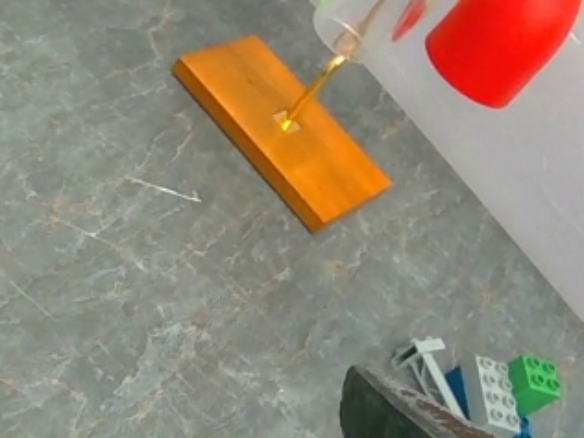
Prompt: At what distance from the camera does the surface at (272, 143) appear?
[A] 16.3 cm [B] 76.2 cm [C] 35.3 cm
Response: [B] 76.2 cm

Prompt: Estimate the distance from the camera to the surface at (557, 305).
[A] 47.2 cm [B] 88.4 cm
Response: [B] 88.4 cm

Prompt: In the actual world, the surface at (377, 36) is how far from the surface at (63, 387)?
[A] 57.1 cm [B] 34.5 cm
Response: [B] 34.5 cm

